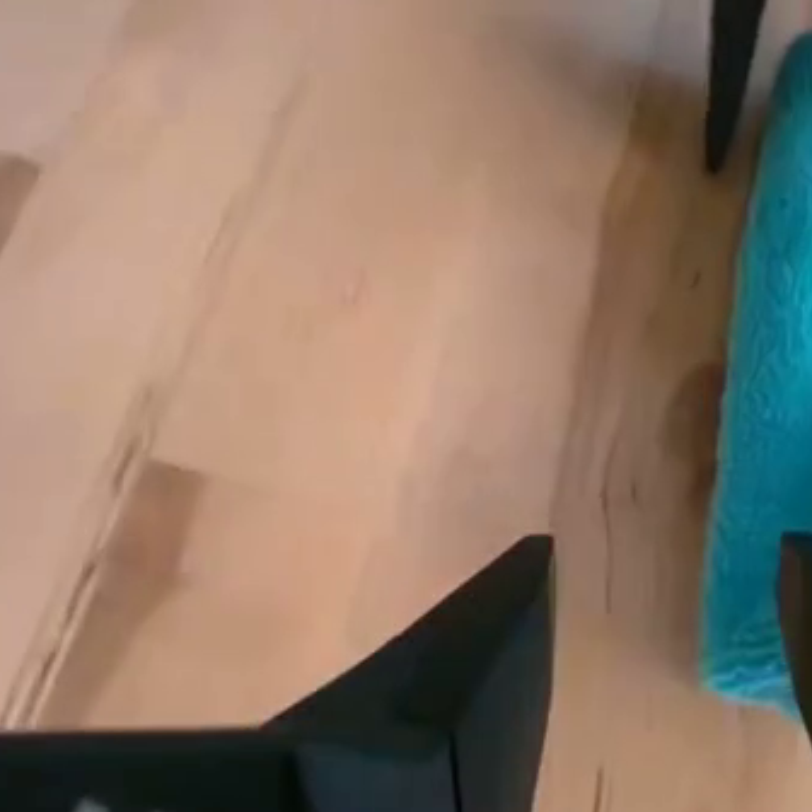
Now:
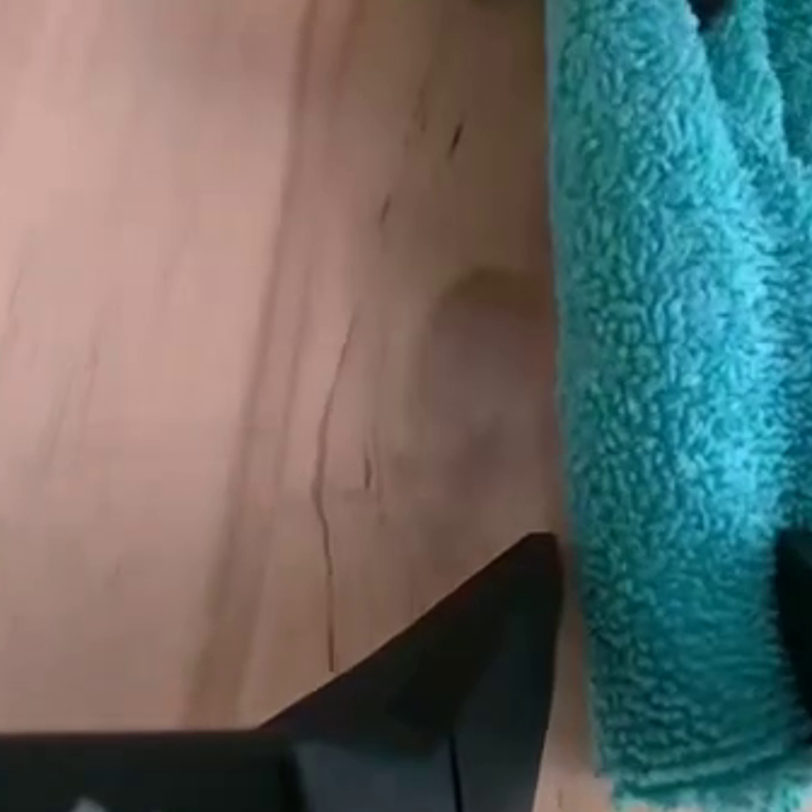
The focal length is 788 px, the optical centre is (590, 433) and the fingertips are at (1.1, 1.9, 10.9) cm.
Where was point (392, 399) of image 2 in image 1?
[650, 445]
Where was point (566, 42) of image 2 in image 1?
[755, 225]
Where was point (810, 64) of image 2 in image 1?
out of view
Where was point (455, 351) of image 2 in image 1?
[689, 417]
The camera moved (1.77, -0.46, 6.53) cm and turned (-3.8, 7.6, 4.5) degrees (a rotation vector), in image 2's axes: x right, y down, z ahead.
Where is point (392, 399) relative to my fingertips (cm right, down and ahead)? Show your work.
Same point in image 1: (650, 445)
Lens distortion: small
Without the rotation = (650, 445) rotated by (3.8, -7.6, -4.5) degrees = (544, 392)
Parallax in x = 544 - 392 = 152 px
Pixels from centre = 544 - 590 = -46 px
Depth = (focal length * move right - pixels from centre * move ahead) / parallax = (788 * 1.77 - (-46) * 6.53) / 152 = (1394.76 - (-300.38)) / 152 = 1695.14 / 152 = 11.2 cm
Right of the camera = (x - centre x) * depth / focal length = (392 - 590) * 11.2 / 788 = -2.8 cm
Down from the camera = (y - centre y) * depth / focal length = (399 - 433) * 11.2 / 788 = -0.5 cm
From the fingertips = (right, down, depth) - fingertips = (-2.8, -0.5, 11.2) - (1.1, 1.9, 10.9) = (-3.9, -2.4, 0.3) cm
Between the fingers? no
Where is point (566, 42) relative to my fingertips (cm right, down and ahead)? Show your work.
Same point in image 1: (755, 225)
Lens distortion: small
Without the rotation = (755, 225) rotated by (3.8, -7.6, -4.5) degrees = (632, 164)
Parallax in y = 164 - 42 = 122 px
Pixels from centre = 164 - 433 = -269 px
Depth = (focal length * move down - pixels from centre * move ahead) / parallax = (788 * (-0.46) - (-269) * 6.53) / 122 = (-362.48 - (-1756.57)) / 122 = 1394.09 / 122 = 11.4 cm
Right of the camera = (x - centre x) * depth / focal length = (566 - 590) * 11.4 / 788 = -0.3 cm
Down from the camera = (y - centre y) * depth / focal length = (42 - 433) * 11.4 / 788 = -5.7 cm
From the fingertips = (right, down, depth) - fingertips = (-0.3, -5.7, 11.4) - (1.1, 1.9, 10.9) = (-1.4, -7.6, 0.5) cm
Between the fingers? no
